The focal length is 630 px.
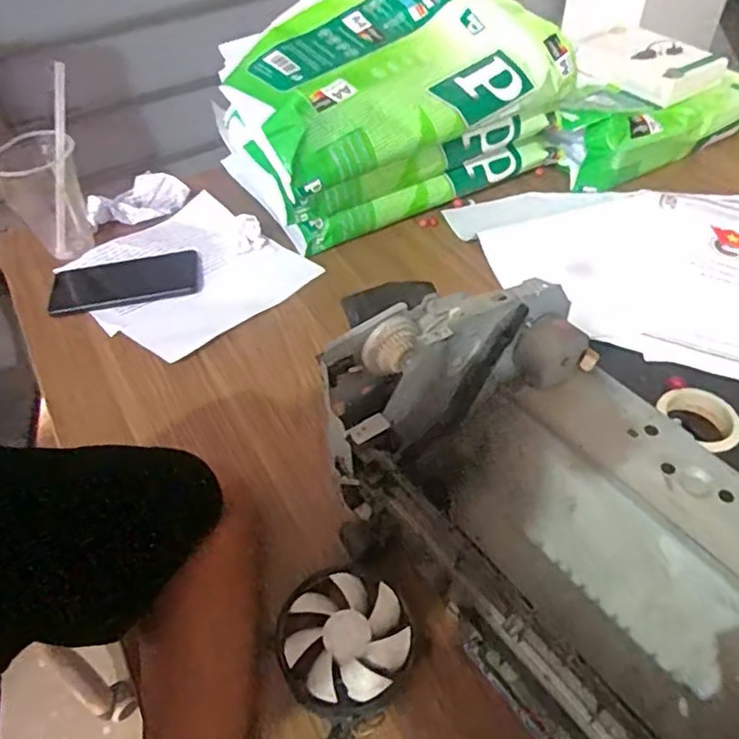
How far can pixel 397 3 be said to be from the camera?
0.69 meters

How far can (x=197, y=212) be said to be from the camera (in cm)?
75.3

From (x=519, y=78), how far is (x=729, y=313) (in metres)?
0.33

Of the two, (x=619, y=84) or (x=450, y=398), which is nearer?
(x=450, y=398)

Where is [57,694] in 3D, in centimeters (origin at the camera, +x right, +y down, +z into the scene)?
(-51.1, 53.3, 103.6)

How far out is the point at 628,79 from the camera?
33.26 inches

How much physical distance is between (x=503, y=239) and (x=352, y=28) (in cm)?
28.3

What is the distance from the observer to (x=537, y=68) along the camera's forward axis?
0.72m

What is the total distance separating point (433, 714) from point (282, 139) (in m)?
0.47

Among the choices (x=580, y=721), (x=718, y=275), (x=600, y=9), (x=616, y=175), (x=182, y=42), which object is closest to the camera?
(x=580, y=721)

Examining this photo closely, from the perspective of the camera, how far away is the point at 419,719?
0.41 m

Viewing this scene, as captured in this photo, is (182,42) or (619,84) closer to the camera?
(619,84)

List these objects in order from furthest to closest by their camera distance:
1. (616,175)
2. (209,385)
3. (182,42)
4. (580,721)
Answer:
1. (182,42)
2. (616,175)
3. (209,385)
4. (580,721)

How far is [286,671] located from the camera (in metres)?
0.42

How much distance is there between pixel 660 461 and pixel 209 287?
471 mm

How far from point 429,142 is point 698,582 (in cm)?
46.4

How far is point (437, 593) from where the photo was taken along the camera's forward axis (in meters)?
0.45

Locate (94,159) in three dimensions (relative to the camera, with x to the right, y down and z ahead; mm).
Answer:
(-550, -419, 1254)

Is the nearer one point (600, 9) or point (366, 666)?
point (366, 666)

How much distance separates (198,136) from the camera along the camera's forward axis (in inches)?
50.95

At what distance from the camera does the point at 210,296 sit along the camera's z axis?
2.195 feet

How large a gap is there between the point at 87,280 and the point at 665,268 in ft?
2.06

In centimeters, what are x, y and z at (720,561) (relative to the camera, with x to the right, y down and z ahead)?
(21.6, 11.8, 38.8)
